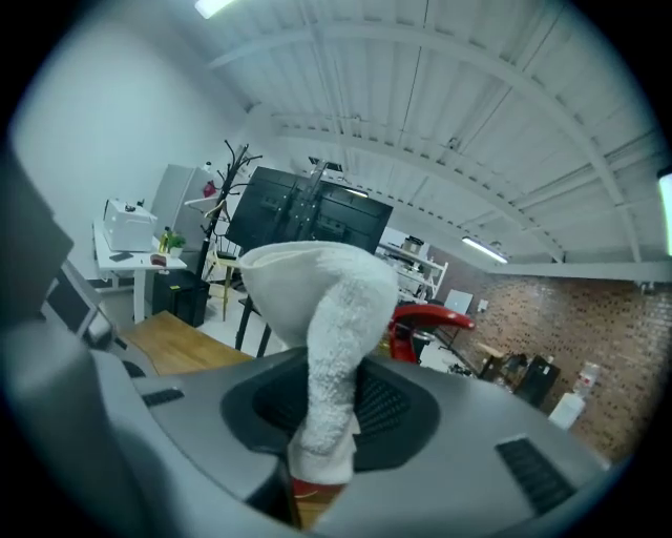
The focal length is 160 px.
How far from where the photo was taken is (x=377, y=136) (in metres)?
1.729

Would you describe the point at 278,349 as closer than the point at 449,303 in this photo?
Yes

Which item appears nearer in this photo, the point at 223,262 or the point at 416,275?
the point at 223,262

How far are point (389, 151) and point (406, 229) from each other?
211.5cm

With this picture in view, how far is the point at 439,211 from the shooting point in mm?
2854

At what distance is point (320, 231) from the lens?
1015mm

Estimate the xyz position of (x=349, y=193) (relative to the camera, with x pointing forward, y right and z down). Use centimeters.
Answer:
(106.0, 10.2, -51.5)

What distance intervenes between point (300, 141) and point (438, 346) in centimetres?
546.6

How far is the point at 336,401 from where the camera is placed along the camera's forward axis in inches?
3.02

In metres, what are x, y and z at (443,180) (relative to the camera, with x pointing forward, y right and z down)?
(1.726, 1.469, -1.163)

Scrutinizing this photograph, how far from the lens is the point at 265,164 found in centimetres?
233.3

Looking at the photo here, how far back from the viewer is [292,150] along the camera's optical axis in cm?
268.2

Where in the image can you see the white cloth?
[327, 335]

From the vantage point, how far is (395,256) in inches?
142.94

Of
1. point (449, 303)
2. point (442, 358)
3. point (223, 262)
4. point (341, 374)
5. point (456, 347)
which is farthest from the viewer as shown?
point (449, 303)

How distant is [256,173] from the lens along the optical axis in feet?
3.866

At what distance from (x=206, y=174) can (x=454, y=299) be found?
585.3cm

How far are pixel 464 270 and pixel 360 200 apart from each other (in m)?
4.523
